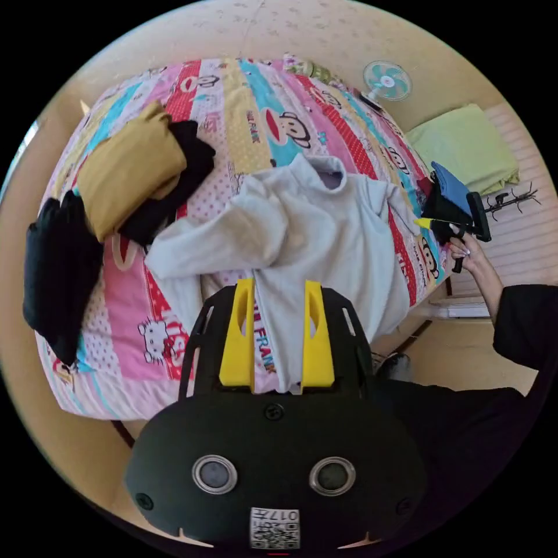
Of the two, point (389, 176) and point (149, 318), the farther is point (389, 176).
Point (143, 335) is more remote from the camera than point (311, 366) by 19 centimetres.
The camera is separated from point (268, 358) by 33 centimetres.
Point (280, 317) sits 35 centimetres from the camera.
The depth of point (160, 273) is 25 centimetres.
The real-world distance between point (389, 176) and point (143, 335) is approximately 107 centimetres.
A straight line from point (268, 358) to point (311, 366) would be 29 centimetres long.
